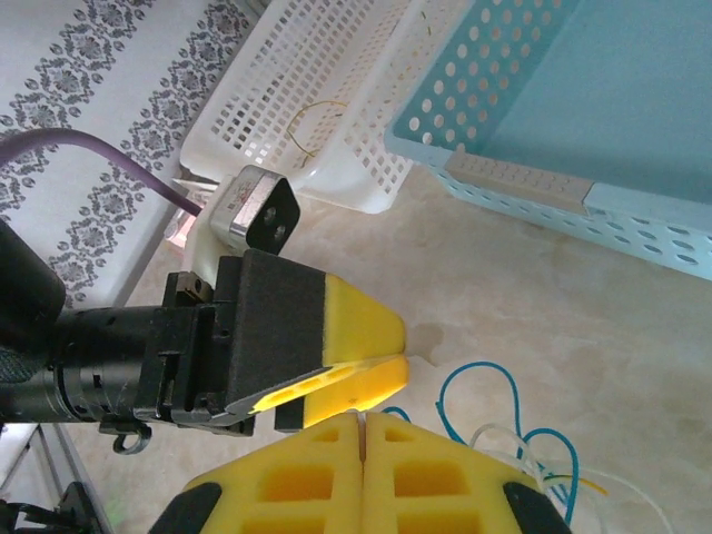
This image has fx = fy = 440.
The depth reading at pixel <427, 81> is 28 cm.
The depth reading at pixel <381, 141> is 32 cm.
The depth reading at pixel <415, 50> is 30 cm.
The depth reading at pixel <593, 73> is 30 cm.
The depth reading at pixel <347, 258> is 38 cm.
